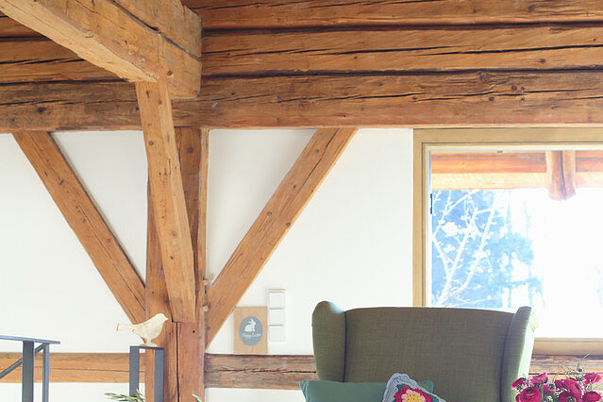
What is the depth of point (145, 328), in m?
4.996
